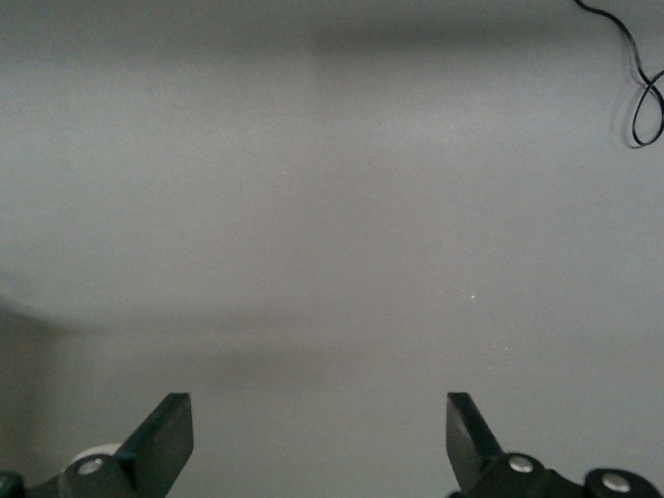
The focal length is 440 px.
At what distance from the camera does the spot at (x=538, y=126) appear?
Around 20.8 in.
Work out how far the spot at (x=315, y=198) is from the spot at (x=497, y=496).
Roughly 19.0 in in a straight line.
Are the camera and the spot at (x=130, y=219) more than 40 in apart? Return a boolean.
False
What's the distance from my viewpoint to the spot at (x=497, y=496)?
Its depth is about 3.6 in.
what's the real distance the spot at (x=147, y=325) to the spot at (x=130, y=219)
Roughly 5.7 in in a straight line.
